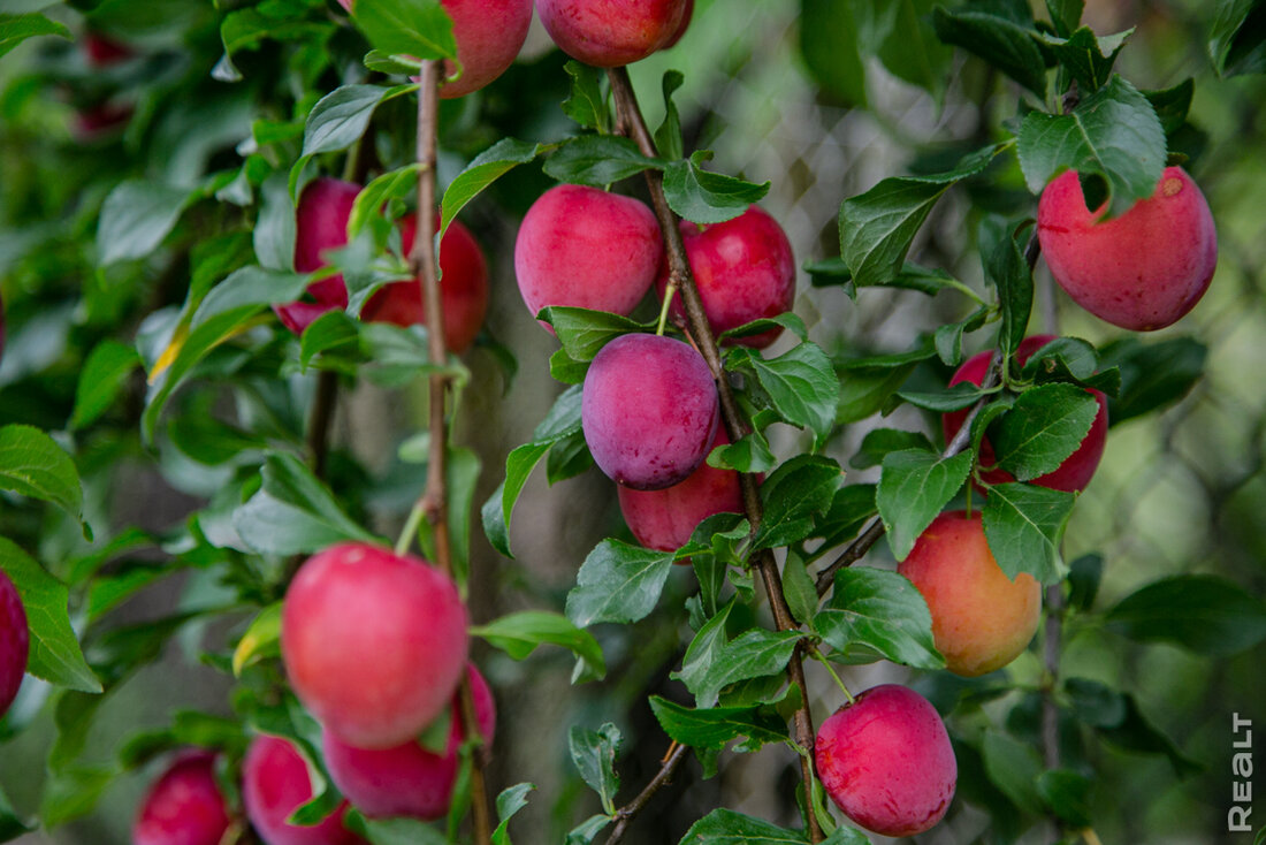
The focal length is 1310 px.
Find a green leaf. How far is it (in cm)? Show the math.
Pixel: (526, 464)
Edge pixels: (488, 538), (578, 383)
Apparent size = √((578 − 488)² + (538 − 383)²) = 179 px
Actual size ≈ 4.2 cm
Depth = focal length × actual size / apparent size = 1310 × 4.2 / 179 = 30.7 cm
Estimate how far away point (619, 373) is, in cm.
28.9
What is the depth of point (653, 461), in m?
0.290
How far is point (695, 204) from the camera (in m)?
0.299
